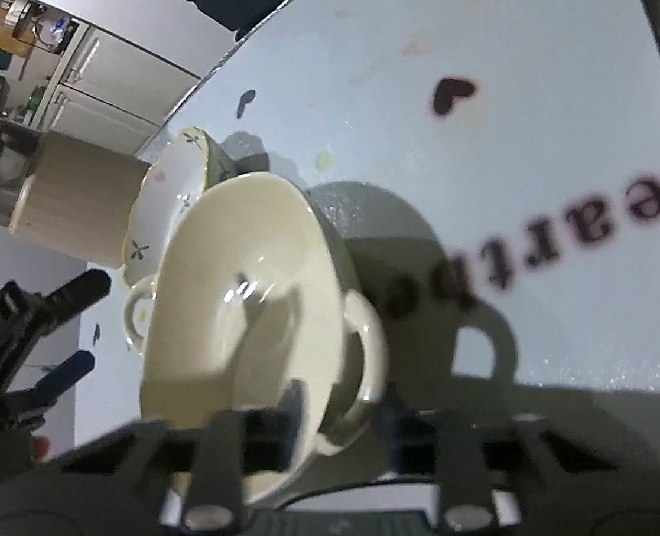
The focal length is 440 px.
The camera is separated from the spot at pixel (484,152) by 20cm.
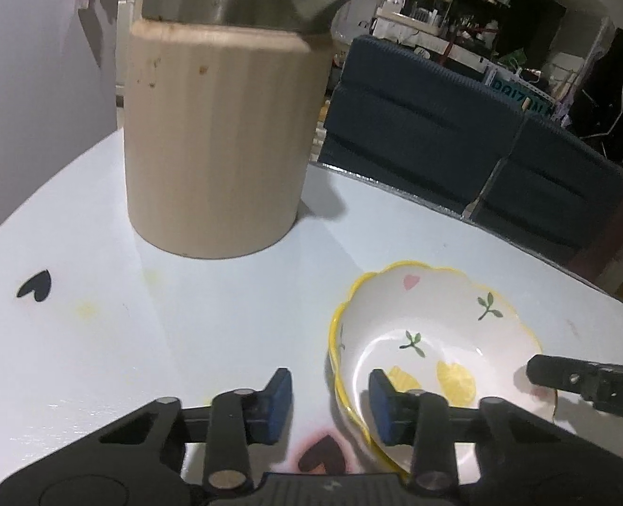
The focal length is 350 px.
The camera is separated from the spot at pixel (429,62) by 62cm.
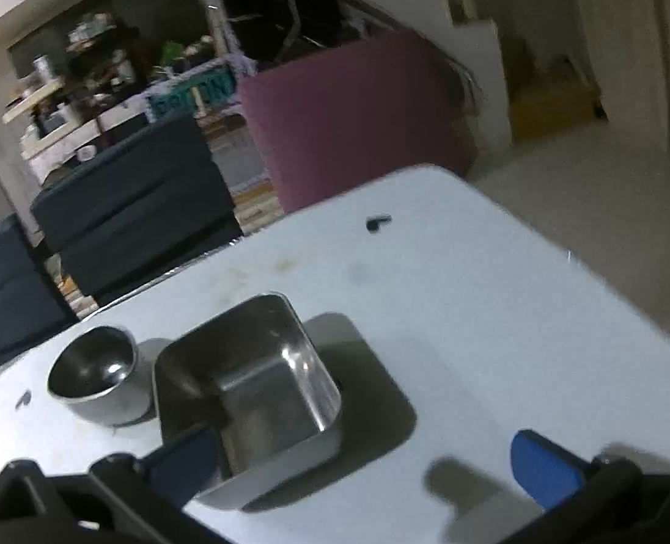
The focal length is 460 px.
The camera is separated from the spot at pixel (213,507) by 21cm.
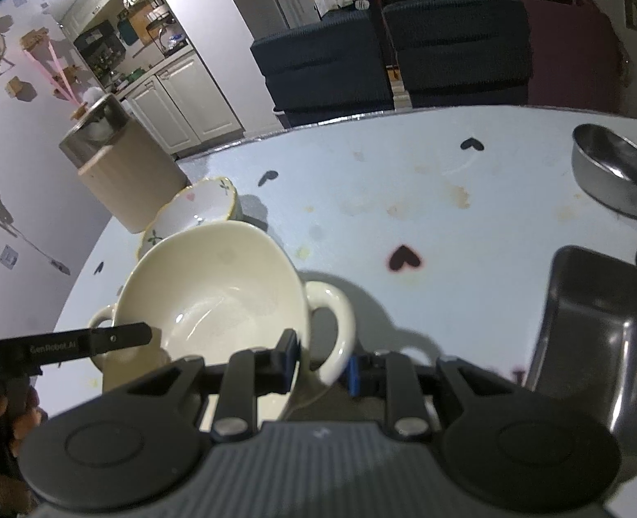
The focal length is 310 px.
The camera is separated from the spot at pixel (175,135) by 230cm.
